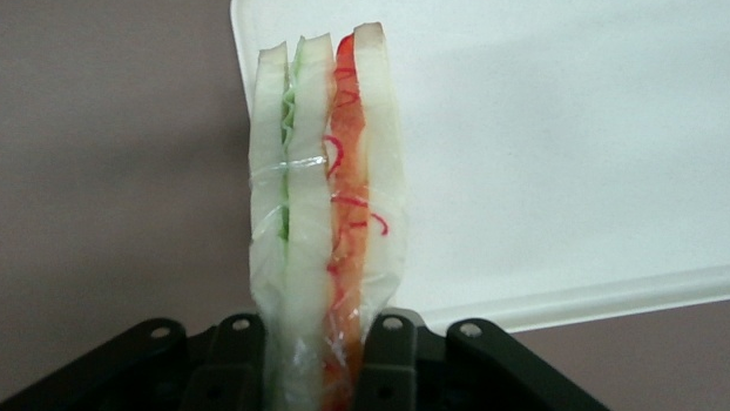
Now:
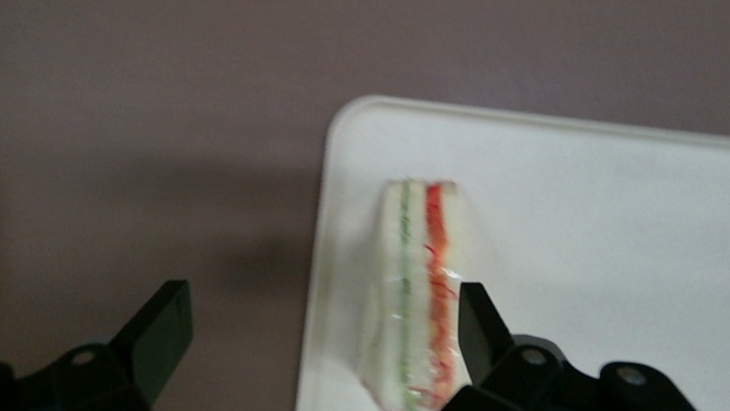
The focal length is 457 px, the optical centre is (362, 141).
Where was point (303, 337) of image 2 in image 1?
hidden
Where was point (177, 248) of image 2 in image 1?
[111, 187]
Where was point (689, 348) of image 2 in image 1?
[670, 138]
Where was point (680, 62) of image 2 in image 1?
out of view
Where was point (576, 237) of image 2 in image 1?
[531, 55]
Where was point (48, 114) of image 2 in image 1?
out of view
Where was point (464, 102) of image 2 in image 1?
out of view
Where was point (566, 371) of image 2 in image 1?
on the gripper
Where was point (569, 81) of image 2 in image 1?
out of view
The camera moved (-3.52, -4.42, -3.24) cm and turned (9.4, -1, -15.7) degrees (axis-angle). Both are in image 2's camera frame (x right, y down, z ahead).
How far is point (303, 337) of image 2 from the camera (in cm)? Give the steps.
Match in image 1: hidden, so can't triangulate
Depth ~ 32.8 cm
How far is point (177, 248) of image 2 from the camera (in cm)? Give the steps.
Match in image 1: (111, 187)
Lens distortion: small
Corrected for the turn = (111, 187) rotated by (-9.4, 1, 15.7) degrees = (104, 193)
Disparity in x = 104 - 177 = -73 px
Pixels from centre = 104 - 362 = -258 px
Depth = (focal length * move right - pixels from centre * move ahead) / disparity = (457 * (-3.52) - (-258) * (-3.24)) / (-73) = (-1608.64 - 835.92) / (-73) = -2444.56 / (-73) = 33.5 cm
